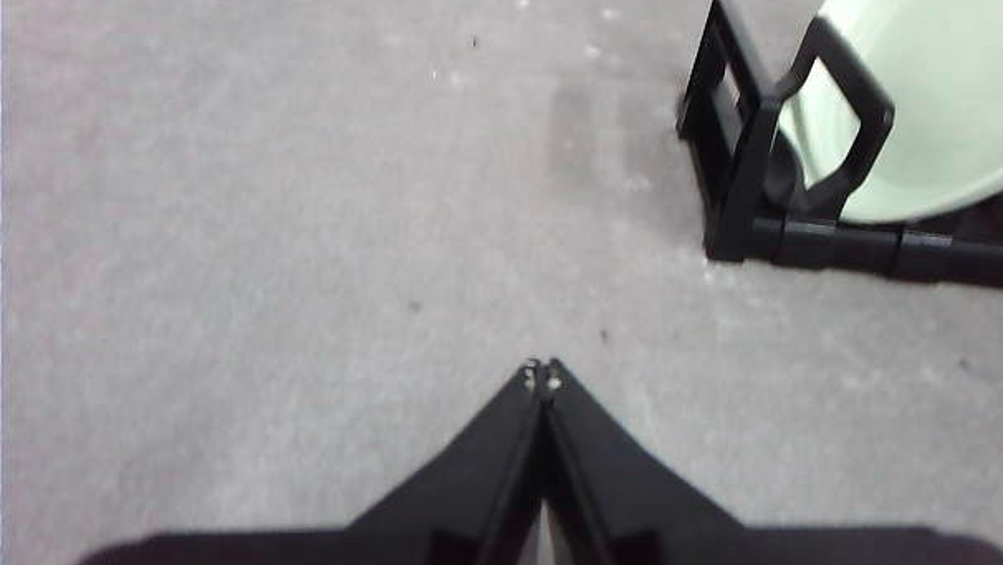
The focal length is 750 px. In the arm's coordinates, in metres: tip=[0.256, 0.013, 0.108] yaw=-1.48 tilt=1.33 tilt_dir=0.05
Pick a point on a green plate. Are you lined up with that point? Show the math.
Green plate: pixel (952, 67)
Going straight down, the gripper lands: below the image
Offset right in the image ~ 0.191 m
Offset up in the image ~ 0.233 m
Image right, in the arm's axes = (cos(yaw), sin(yaw)) = (cos(-1.48), sin(-1.48)) = (0.091, -0.996)
Image up, in the arm's axes = (-sin(yaw), cos(yaw)) = (0.996, 0.091)
Move = offset right * image right + offset up * image up = 0.191 * (0.091, -0.996) + 0.233 * (0.996, 0.091) = (0.249, -0.169) m
New position = tip + move = (0.256, 0.013) + (0.249, -0.169) = (0.505, -0.156) m
Length of the move = sqrt(0.249**2 + (-0.169)**2) = 0.301 m
Lined up (within 0.02 m)? 0.301 >= 0.02, so no
